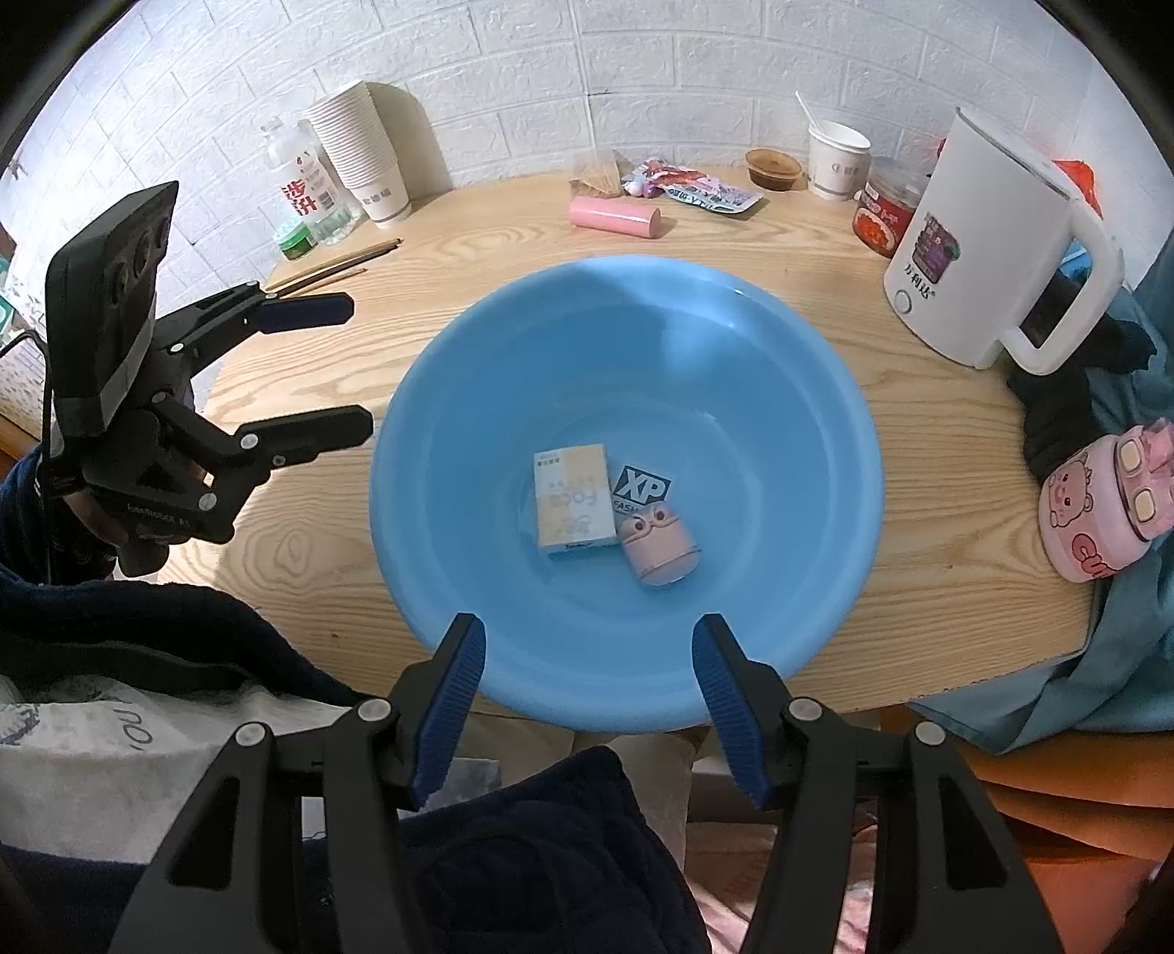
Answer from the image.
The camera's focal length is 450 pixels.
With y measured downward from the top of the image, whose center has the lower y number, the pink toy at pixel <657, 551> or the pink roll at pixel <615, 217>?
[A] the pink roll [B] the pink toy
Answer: A
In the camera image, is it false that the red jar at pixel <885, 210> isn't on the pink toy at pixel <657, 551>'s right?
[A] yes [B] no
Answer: A
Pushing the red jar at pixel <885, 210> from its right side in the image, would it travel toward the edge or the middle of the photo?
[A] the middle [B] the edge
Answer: A
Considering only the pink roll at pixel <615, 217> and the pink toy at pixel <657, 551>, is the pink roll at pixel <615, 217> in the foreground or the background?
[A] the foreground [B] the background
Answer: B
